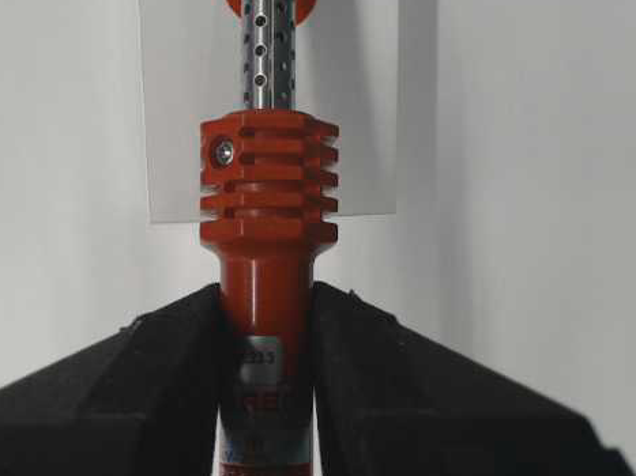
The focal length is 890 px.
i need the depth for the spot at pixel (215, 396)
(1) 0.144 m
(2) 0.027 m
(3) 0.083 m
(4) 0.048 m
1
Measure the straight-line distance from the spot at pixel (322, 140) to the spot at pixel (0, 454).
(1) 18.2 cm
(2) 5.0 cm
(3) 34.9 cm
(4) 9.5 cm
4
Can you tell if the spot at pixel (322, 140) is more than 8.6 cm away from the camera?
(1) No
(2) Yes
2
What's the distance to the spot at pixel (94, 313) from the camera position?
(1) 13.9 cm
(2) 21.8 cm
2
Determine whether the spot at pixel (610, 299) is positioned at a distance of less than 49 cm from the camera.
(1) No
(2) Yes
2
